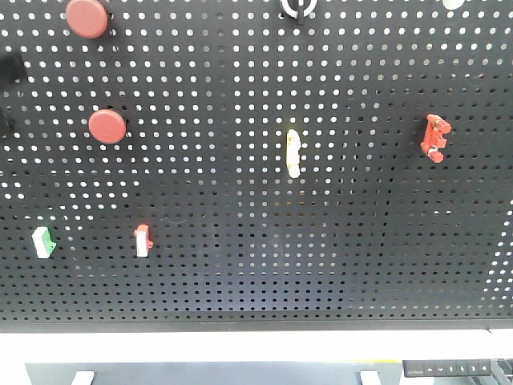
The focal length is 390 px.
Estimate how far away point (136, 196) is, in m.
0.492
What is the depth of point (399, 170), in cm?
48.4
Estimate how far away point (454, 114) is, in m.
0.454
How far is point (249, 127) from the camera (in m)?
0.458
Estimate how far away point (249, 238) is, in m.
0.525
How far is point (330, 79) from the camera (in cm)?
43.4
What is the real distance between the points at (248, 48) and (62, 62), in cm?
19.9
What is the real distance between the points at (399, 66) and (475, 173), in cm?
17.1
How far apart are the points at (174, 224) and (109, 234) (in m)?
0.087
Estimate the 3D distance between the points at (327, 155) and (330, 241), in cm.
12.1
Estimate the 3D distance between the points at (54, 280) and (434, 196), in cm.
52.6
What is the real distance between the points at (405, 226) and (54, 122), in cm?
45.3
